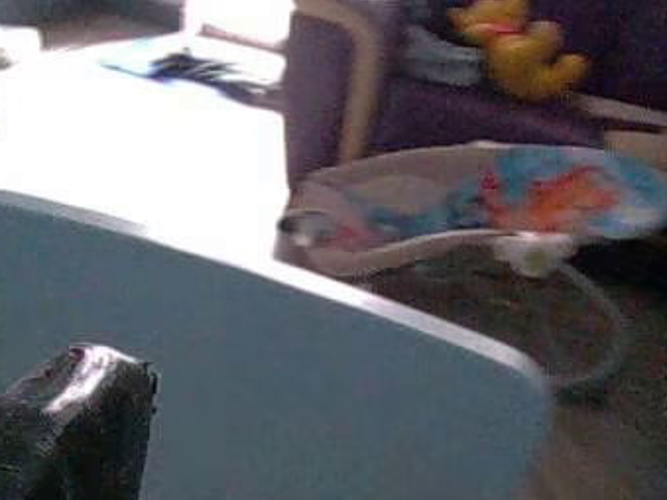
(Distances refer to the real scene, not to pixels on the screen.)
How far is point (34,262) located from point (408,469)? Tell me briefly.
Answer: Looks like 235 mm.
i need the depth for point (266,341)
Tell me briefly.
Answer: Roughly 416 mm.
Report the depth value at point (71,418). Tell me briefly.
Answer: Around 77 mm.
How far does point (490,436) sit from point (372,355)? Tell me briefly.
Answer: Roughly 72 mm in a straight line.
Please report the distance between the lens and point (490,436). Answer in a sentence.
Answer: The depth is 393 mm.
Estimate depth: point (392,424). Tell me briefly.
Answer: Maybe 408 mm.
